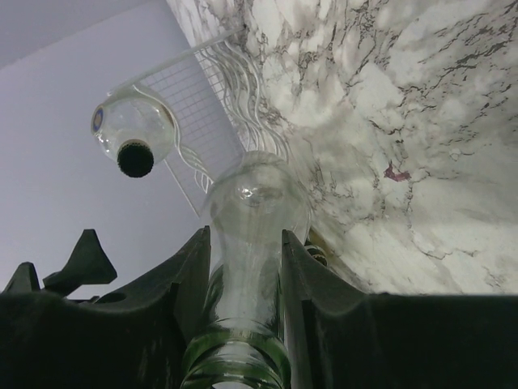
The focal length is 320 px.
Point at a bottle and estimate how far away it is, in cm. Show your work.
Position in the image: (133, 125)
Edges: (107, 100), (163, 156)
Apparent size = √((163 - 107)² + (156 - 100)²) = 79 px
Real size ≈ 8.3 cm
Distance = focal length · real size / apparent size = 320 · 8.3 / 79 = 33.6 cm
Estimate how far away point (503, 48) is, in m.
0.103
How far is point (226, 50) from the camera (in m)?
0.415
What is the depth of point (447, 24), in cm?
11.7
